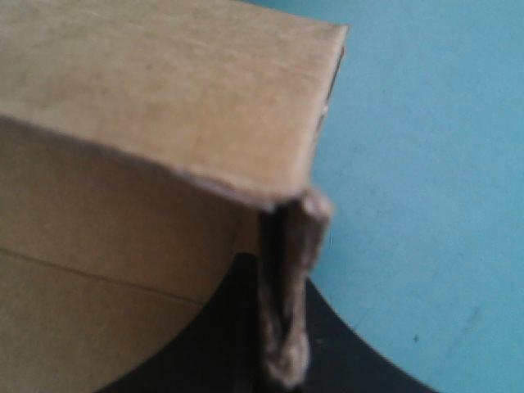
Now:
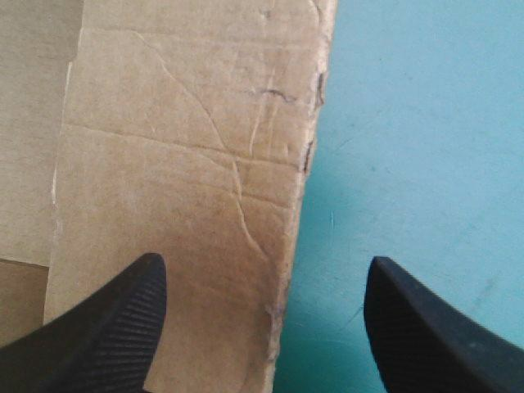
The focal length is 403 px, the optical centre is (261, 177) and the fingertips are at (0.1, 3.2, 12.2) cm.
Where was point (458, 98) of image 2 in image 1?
[451, 132]
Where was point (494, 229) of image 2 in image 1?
[481, 259]
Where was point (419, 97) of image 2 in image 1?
[416, 128]
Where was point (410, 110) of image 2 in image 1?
[408, 140]
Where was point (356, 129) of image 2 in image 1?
[358, 153]
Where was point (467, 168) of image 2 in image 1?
[457, 197]
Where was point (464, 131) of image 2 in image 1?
[456, 163]
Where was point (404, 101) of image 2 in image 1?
[402, 131]
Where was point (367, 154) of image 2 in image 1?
[367, 177]
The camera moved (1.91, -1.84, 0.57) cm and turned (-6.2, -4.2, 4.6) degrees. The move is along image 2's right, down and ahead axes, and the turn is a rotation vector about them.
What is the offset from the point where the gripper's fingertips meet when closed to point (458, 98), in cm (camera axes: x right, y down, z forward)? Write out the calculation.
In image 1: (451, 132)
Lens distortion: small
Without the rotation = (451, 132) rotated by (6.2, 4.2, -4.6) degrees = (487, 67)
Parallax in y = 67 - 98 = -31 px
Pixels from centre = 67 - 177 = -110 px
Depth = (focal length × move down - pixels from centre × move ahead) / parallax = (403 × (-1.84) - (-110) × 0.57) / (-31) = (-741.52 - (-62.7)) / (-31) = -678.82 / (-31) = 21.9 cm
Right of the camera = (x - centre x) × depth / focal length = (458 - 261) × 21.9 / 403 = 10.7 cm
Down from the camera = (y - centre y) × depth / focal length = (98 - 177) × 21.9 / 403 = -4.3 cm
From the fingertips = (right, down, depth) - fingertips = (10.7, -4.3, 21.9) - (0.1, 3.2, 12.2) = (10.6, -7.5, 9.7) cm
Between the fingers? no
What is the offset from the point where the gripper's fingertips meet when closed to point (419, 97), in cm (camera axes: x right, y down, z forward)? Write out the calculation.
In image 1: (416, 128)
Lens distortion: small
Without the rotation = (416, 128) rotated by (6.2, 4.2, -4.6) degrees = (448, 66)
Parallax in y = 66 - 97 = -31 px
Pixels from centre = 66 - 177 = -111 px
Depth = (focal length × move down - pixels from centre × move ahead) / parallax = (403 × (-1.84) - (-111) × 0.57) / (-31) = (-741.52 - (-63.27)) / (-31) = -678.25 / (-31) = 21.9 cm
Right of the camera = (x - centre x) × depth / focal length = (419 - 261) × 21.9 / 403 = 8.6 cm
Down from the camera = (y - centre y) × depth / focal length = (97 - 177) × 21.9 / 403 = -4.3 cm
From the fingertips = (right, down, depth) - fingertips = (8.6, -4.3, 21.9) - (0.1, 3.2, 12.2) = (8.5, -7.5, 9.7) cm
Between the fingers? no
